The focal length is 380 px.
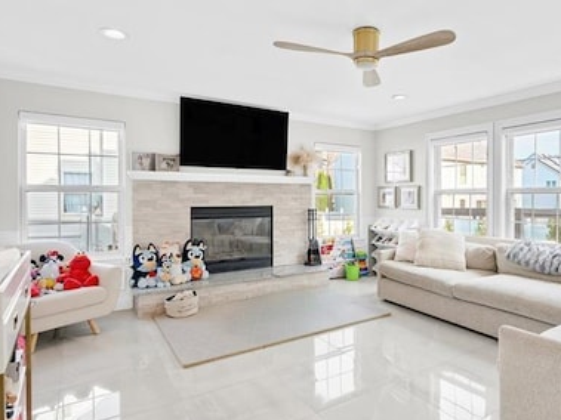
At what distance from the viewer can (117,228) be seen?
4.55 meters

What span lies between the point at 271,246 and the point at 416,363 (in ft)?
9.50

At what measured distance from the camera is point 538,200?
3.74 meters

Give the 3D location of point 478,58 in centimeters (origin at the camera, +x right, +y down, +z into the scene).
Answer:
(168, -128, 293)

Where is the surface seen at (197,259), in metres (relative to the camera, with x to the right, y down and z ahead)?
(-0.89, 0.56, 4.69)

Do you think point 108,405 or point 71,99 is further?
point 71,99

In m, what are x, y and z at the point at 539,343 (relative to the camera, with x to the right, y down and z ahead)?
(1.19, 0.61, 1.58)

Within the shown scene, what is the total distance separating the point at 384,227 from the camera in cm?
560

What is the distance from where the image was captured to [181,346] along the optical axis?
3248 mm

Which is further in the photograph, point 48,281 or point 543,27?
point 48,281

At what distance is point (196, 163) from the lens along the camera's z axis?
472 centimetres

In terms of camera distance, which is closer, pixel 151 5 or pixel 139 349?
pixel 151 5

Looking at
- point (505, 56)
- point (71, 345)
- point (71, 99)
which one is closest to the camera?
point (505, 56)

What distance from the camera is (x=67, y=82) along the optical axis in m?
4.24

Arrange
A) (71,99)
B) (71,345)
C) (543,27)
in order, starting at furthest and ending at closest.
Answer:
1. (71,99)
2. (71,345)
3. (543,27)

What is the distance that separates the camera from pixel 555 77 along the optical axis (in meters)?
3.28

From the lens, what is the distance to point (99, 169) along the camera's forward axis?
4489mm

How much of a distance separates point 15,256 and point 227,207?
3.17 metres

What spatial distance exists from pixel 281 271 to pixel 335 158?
1942mm

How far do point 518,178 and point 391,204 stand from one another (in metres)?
2.01

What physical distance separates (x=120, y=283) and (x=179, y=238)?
3.66ft

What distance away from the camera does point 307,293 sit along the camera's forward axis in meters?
4.69

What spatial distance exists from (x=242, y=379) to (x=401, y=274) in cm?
207
